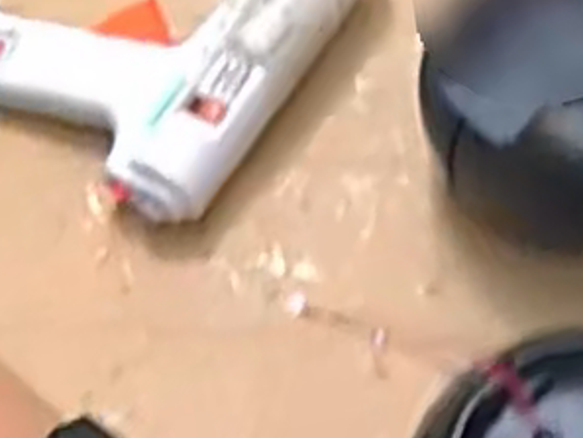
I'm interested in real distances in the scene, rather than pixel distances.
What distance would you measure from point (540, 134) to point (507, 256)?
7.2cm

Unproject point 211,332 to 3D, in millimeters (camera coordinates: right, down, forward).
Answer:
(-33, 46, 590)

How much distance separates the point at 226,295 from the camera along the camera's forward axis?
598 millimetres

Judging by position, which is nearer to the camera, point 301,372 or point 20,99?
point 301,372

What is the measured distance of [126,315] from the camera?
1.958 ft

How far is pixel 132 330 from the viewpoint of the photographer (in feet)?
1.948

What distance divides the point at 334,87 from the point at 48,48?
0.436ft

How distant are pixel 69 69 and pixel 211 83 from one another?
0.069 metres

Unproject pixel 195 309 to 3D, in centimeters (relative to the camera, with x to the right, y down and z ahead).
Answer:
(-4.0, 3.7, 59.6)

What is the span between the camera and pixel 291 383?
0.575 metres

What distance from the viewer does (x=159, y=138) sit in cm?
60.3

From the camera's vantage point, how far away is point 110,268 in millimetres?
605

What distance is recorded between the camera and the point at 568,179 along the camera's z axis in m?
0.546

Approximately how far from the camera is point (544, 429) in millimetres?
477

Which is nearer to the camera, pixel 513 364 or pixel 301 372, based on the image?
pixel 513 364

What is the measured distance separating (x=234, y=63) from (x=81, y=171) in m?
0.084

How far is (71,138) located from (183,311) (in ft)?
0.333

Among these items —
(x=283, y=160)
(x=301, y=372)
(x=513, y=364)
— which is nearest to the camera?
(x=513, y=364)

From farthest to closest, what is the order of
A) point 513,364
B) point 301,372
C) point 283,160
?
point 283,160 → point 301,372 → point 513,364

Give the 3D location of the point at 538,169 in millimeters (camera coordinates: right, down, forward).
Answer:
(95, -19, 545)

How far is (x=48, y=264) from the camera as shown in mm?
616
